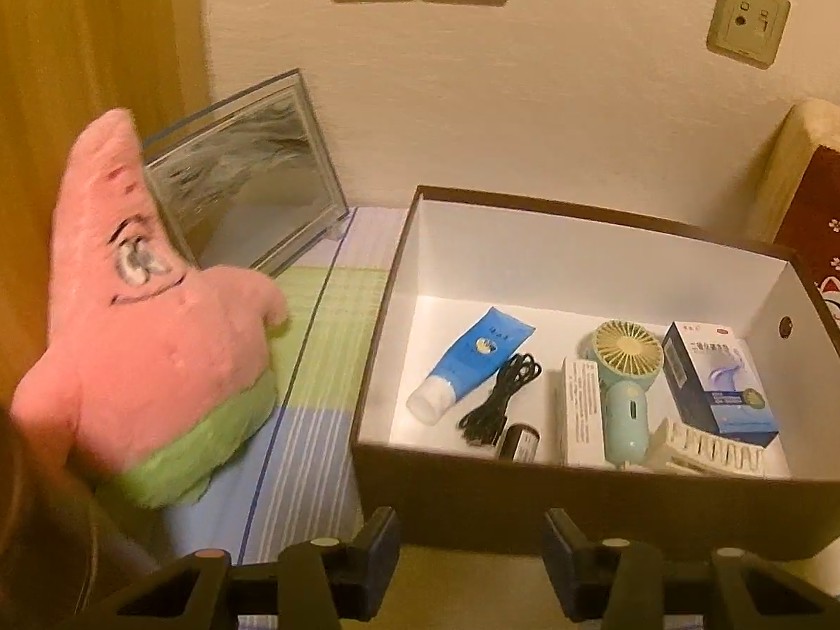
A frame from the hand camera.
The blue tube is approximately 3.9 centimetres in width.
The distance from the camera to the box at column 557, row 266 is 44.1 centimetres.
